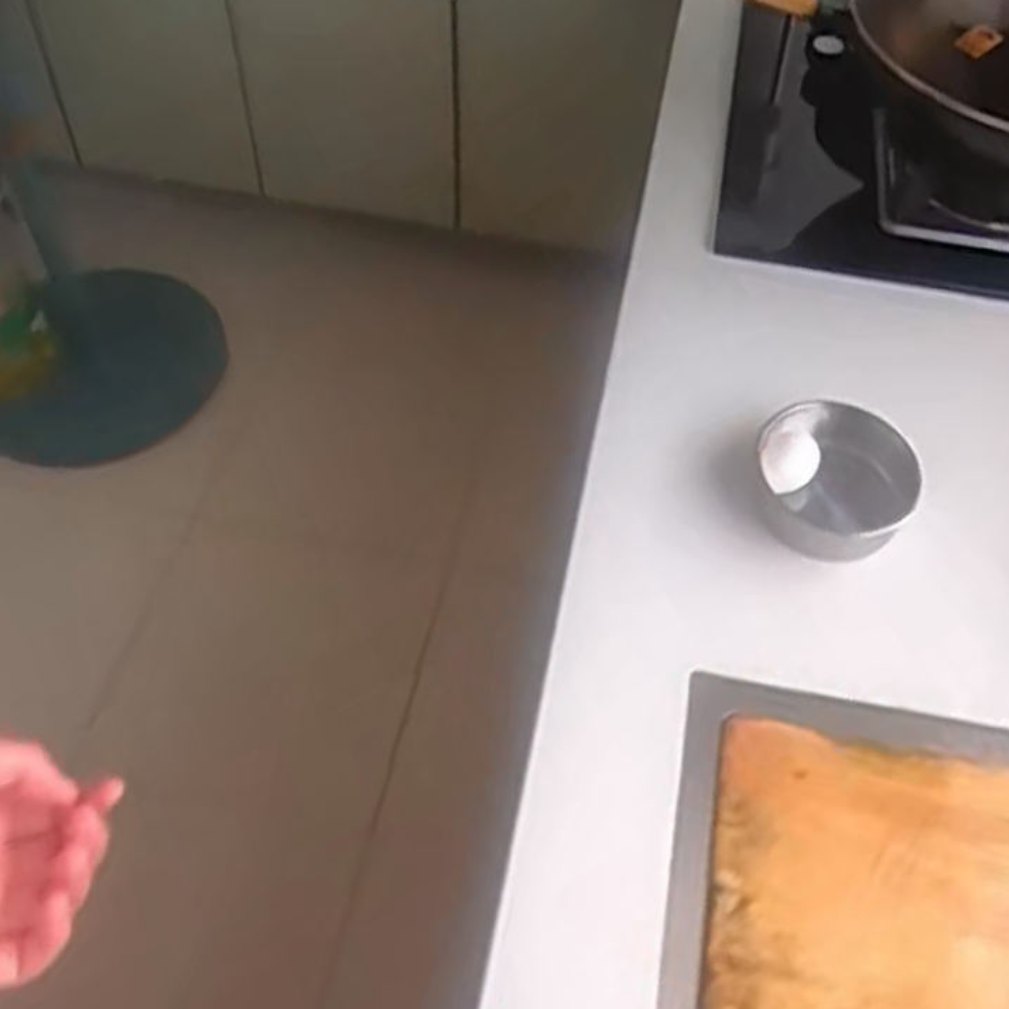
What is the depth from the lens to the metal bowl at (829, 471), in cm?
79.2
